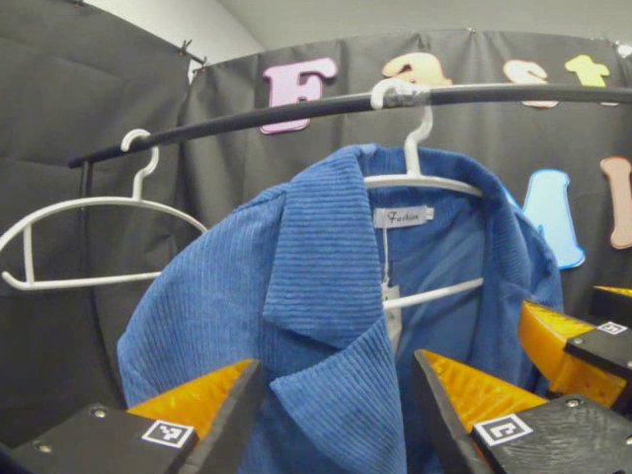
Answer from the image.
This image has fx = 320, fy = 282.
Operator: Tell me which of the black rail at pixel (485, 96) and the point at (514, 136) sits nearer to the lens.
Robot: black rail at pixel (485, 96)
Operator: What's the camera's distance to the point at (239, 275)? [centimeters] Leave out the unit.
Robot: 16.4
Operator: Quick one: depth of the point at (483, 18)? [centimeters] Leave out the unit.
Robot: 162.5
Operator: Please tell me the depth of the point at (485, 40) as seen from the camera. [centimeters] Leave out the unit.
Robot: 75.5
